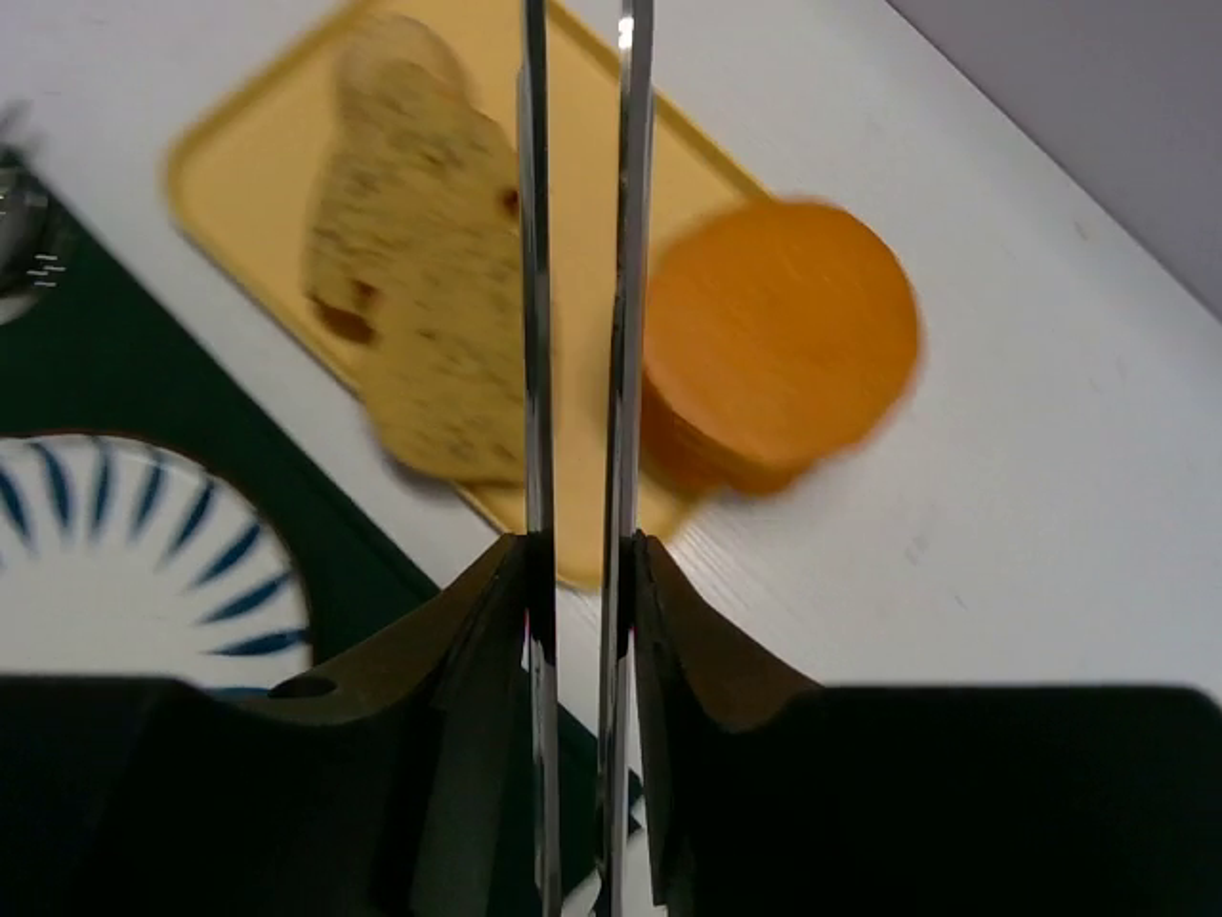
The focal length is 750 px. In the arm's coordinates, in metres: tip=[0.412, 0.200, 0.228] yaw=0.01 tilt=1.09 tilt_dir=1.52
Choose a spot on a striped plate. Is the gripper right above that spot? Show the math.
Striped plate: pixel (142, 568)
Spot straight below the gripper: (544, 593)
Offset right in the image ≈ -0.175 m
Offset up in the image ≈ 0.008 m
Image right, in the arm's axes = (cos(yaw), sin(yaw)) = (cos(0.01), sin(0.01)) = (1.000, 0.010)
Image up, in the arm's axes = (-sin(yaw), cos(yaw)) = (-0.010, 1.000)
Move = offset right · image right + offset up · image up = -0.175 · (1.000, 0.010) + 0.008 · (-0.010, 1.000) = (-0.175, 0.006) m
New position = tip + move = (0.412, 0.200) + (-0.175, 0.006) = (0.237, 0.206) m
Distance to move = √((-0.175)² + 0.006²) = 0.175 m
Lined up (within 0.02 m)? 0.175 ≥ 0.02, so no
